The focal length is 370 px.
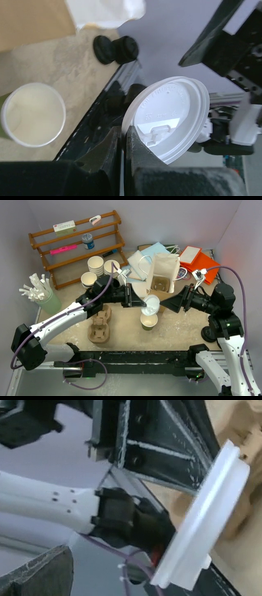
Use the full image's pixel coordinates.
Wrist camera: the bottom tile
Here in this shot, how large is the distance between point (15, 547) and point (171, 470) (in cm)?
74.3

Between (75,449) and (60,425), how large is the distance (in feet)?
1.759

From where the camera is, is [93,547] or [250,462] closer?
[250,462]

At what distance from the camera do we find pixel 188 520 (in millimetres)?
165

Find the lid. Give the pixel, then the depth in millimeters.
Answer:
(205,513), 161 millimeters

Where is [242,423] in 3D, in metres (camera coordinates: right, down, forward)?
(0.163, -0.109, 0.525)

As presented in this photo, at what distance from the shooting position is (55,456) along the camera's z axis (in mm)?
881

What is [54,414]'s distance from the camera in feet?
1.164

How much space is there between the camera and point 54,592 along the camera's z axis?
13.2 centimetres

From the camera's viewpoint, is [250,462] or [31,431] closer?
[31,431]

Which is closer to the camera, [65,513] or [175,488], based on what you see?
[175,488]

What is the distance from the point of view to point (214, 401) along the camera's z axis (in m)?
0.701

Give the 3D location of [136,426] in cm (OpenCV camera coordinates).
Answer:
(0.5, -4.8, 25.6)

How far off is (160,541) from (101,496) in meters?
0.140

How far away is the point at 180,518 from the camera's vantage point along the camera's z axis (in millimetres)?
560

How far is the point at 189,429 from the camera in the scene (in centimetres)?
23.6

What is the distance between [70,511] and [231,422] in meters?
0.277

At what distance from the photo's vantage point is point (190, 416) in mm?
243
